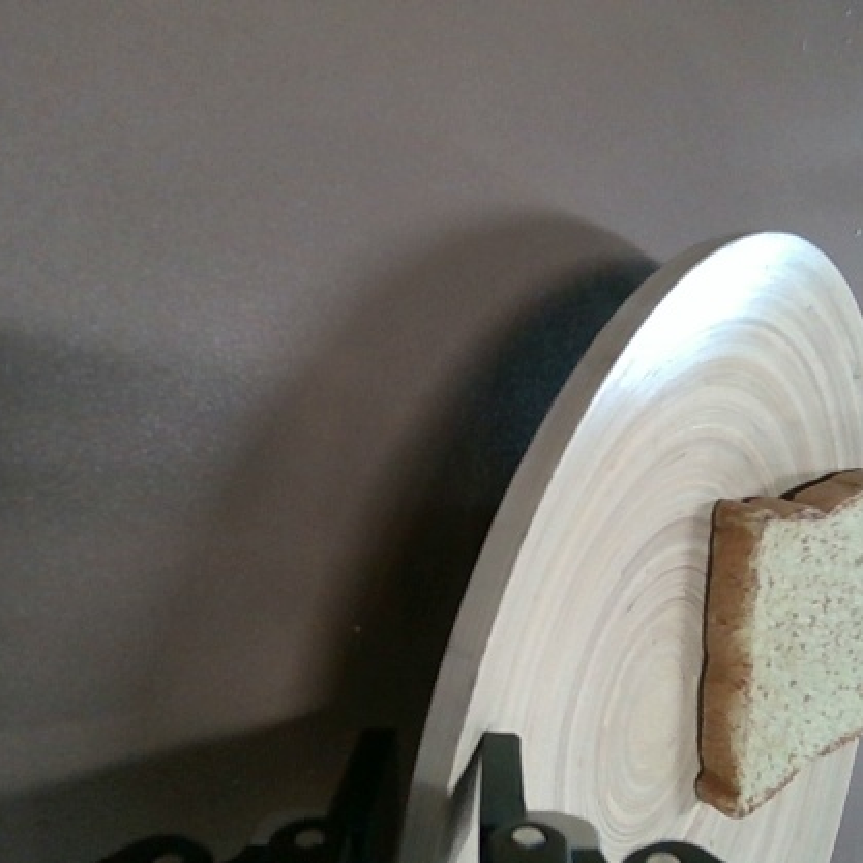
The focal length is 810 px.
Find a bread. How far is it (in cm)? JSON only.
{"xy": [828, 632], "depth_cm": 30.7}
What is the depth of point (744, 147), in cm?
30.6
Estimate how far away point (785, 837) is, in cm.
34.3
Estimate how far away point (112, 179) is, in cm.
12.5
